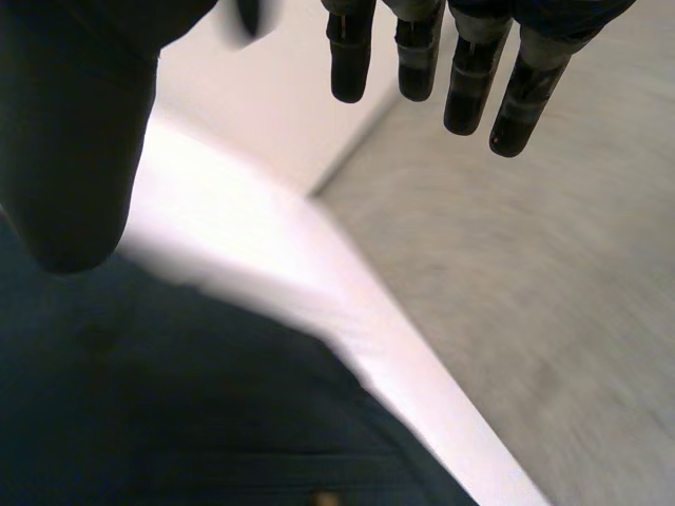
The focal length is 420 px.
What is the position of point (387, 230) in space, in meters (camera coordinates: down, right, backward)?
(-0.037, 0.105, -0.813)

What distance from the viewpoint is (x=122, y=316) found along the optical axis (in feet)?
0.95

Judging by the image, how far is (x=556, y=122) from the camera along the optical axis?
65.3 centimetres

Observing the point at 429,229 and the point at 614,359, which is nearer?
the point at 614,359

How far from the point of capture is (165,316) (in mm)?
316

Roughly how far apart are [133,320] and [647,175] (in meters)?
0.64

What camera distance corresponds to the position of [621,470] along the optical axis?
0.49 metres

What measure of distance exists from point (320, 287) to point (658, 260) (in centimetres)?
43.4

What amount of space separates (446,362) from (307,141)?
50.9 cm

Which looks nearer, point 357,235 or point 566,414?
point 566,414

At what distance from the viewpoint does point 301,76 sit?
0.76 m

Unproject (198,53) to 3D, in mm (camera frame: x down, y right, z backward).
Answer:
(-316, -217, -664)

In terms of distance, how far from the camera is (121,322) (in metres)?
0.29

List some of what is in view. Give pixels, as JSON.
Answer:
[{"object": "navy fabric", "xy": [157, 412]}]

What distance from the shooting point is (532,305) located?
60.6 centimetres

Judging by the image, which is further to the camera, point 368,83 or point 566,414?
point 368,83

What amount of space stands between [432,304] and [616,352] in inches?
10.56

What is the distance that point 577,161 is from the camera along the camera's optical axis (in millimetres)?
617
